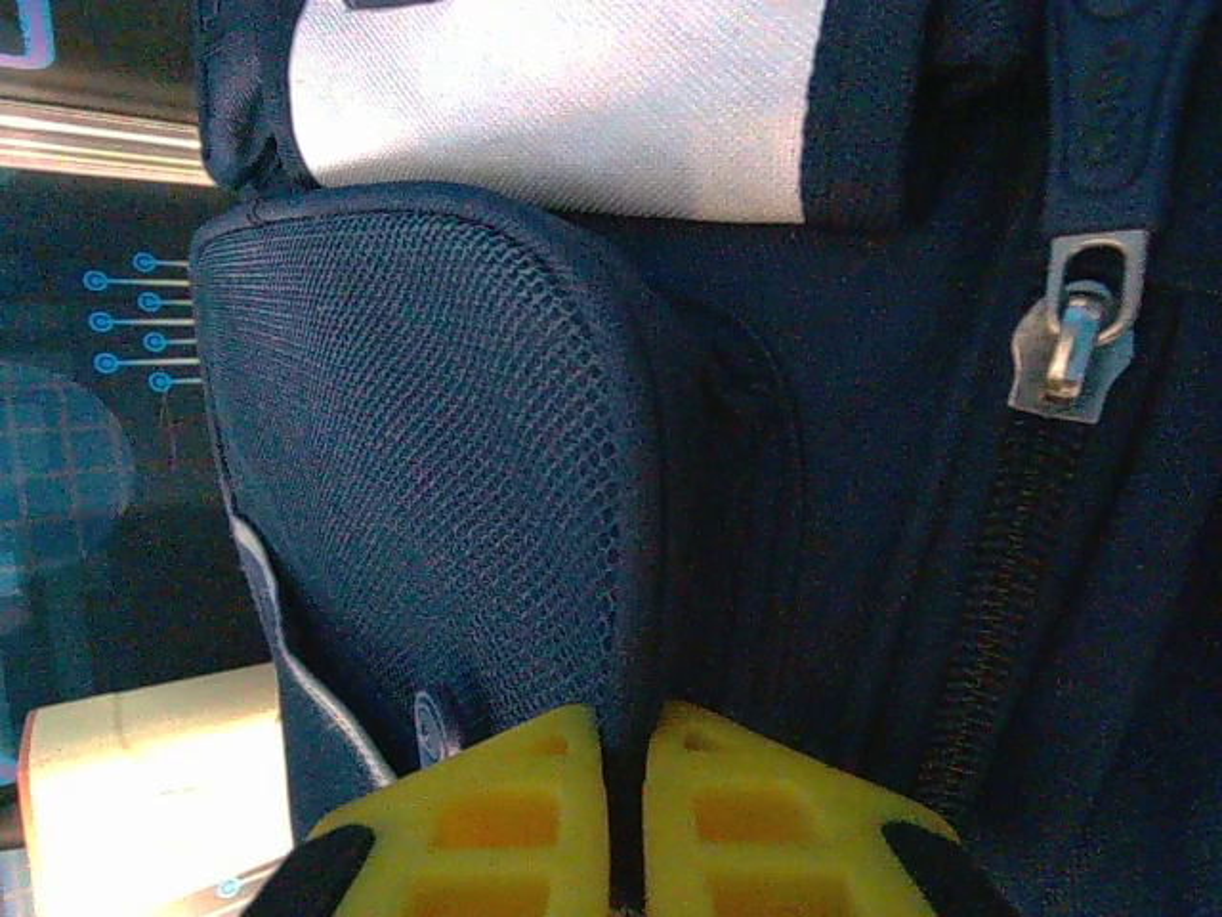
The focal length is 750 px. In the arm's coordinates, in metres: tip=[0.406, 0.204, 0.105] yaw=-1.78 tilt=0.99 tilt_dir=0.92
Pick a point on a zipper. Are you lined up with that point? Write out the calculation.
Zipper: pixel (1121, 56)
Where the gripper would land if lowered vertically: (753, 699)
Offset right in the picture: about 0.038 m
Offset up in the picture: about 0.077 m
Picture right, in the arm's axes = (cos(yaw), sin(yaw)) = (cos(-1.78), sin(-1.78)) = (-0.208, -0.978)
Picture up, in the arm's axes = (-sin(yaw), cos(yaw)) = (0.978, -0.208)
Move = offset right * picture right + offset up * picture up = 0.038 * (-0.208, -0.978) + 0.077 * (0.978, -0.208) = (0.067, -0.053) m
Goal = tip + move = (0.406, 0.204) + (0.067, -0.053) = (0.473, 0.151) m
Distance to move = sqrt(0.067^2 + (-0.053)^2) = 0.085 m
Lined up (within 0.02 m)? 0.085 >= 0.02, so no
